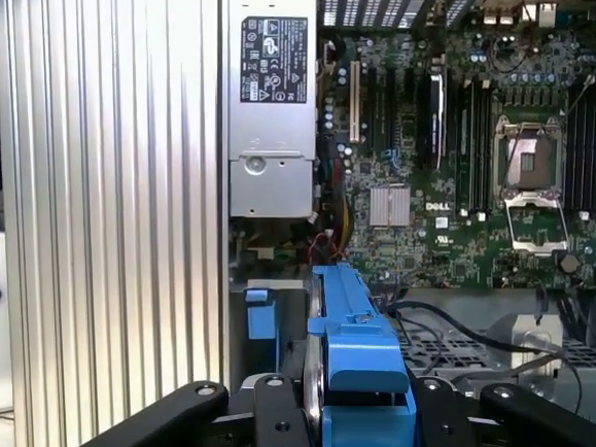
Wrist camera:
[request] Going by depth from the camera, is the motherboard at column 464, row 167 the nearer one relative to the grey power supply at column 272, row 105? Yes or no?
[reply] No.
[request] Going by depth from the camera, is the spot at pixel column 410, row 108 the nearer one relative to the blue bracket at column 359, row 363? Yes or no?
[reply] No.
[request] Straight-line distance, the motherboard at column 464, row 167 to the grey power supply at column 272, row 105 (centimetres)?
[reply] That's roughly 24.8 centimetres.
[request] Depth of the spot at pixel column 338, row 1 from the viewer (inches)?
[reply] 15.1 inches, roughly.
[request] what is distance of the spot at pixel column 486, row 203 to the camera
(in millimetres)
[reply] It's about 445 millimetres away.
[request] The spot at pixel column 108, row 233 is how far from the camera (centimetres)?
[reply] Estimated at 48.6 centimetres.
